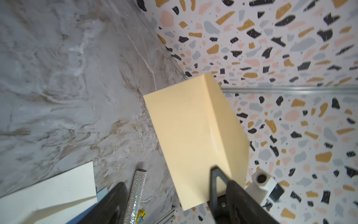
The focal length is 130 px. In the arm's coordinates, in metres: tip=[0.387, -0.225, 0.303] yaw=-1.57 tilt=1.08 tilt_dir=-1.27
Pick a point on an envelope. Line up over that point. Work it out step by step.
Envelope: at (185, 135)
Where the gripper would land: (42, 130)
Offset right in the picture: about 0.113 m
Offset up in the picture: about -0.006 m
Picture right, in the arm's axes = (cos(yaw), sin(yaw)) = (cos(-1.57), sin(-1.57)) = (0.001, -1.000)
Picture up, in the arm's axes = (-sin(yaw), cos(yaw)) = (1.000, 0.001)
Move = offset right * picture right + offset up * picture up = 0.113 * (0.001, -1.000) + (-0.006) * (1.000, 0.001) = (-0.006, -0.113) m
Target = tip + move = (0.387, -0.225) + (-0.006, -0.113) = (0.381, -0.338) m
Distance to move = sqrt((-0.006)^2 + (-0.113)^2) = 0.113 m
Already lined up (within 0.02 m)? 0.113 >= 0.02, so no
